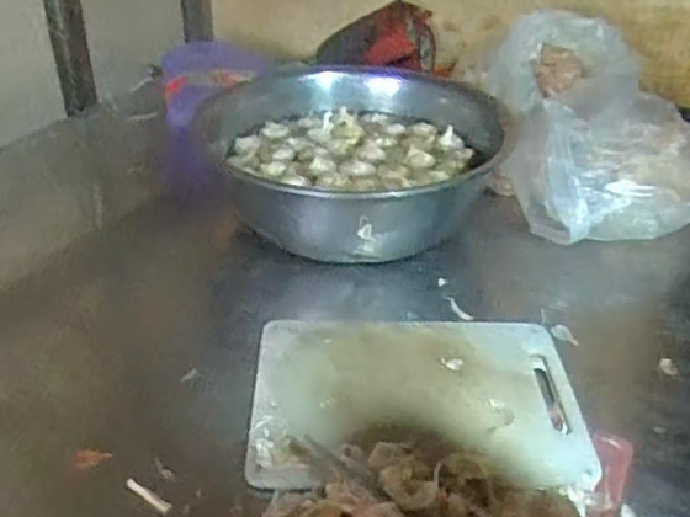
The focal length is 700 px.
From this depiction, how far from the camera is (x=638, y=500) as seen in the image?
0.667 m

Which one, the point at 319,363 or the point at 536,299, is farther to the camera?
the point at 536,299

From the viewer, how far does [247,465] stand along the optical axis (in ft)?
2.239

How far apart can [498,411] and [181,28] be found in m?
1.253

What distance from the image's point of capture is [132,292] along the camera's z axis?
1.060 meters

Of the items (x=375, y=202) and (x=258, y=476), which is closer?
(x=258, y=476)

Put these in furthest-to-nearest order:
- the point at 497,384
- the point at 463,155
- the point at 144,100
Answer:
1. the point at 144,100
2. the point at 463,155
3. the point at 497,384

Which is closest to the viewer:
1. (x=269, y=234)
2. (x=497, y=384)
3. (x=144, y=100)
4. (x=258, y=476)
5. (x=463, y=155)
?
(x=258, y=476)

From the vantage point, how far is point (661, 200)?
3.263ft

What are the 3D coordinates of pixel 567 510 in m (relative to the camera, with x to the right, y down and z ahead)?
(0.189, 0.214, 0.599)

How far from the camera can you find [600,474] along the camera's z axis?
681 mm

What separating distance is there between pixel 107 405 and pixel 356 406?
259 millimetres

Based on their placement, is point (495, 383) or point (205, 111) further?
point (205, 111)

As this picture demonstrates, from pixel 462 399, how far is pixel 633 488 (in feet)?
0.595

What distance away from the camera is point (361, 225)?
2.838 feet

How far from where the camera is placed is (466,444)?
0.693 m

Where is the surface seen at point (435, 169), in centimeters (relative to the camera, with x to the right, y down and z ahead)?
(13.0, -12.8, 101.4)

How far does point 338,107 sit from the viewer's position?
3.682ft

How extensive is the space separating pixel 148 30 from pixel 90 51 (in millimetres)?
283

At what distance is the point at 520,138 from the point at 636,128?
0.550 ft

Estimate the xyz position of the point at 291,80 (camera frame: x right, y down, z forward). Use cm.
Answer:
(-8.3, -27.6, 109.3)

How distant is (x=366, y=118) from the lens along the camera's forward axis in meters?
1.150

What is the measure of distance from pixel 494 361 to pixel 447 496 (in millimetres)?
227
